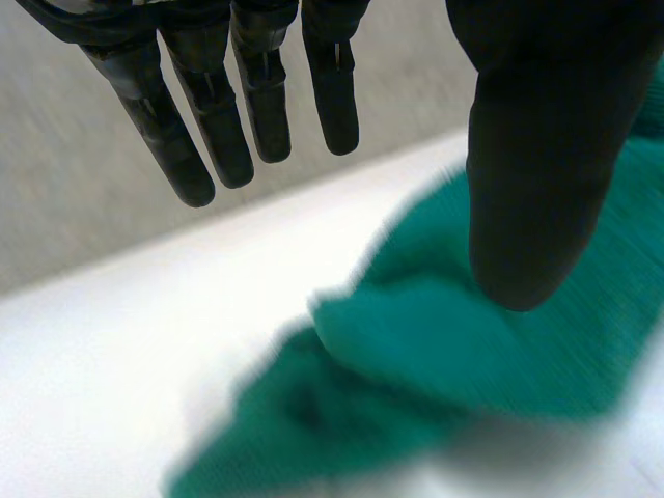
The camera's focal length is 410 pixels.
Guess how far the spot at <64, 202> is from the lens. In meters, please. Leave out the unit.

0.65

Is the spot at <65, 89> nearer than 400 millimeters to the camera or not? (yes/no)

no

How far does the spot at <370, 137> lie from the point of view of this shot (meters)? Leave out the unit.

0.85

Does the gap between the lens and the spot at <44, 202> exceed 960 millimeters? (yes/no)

no

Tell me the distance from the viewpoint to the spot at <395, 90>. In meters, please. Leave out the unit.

0.85

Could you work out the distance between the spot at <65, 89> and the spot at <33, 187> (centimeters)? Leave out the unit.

16

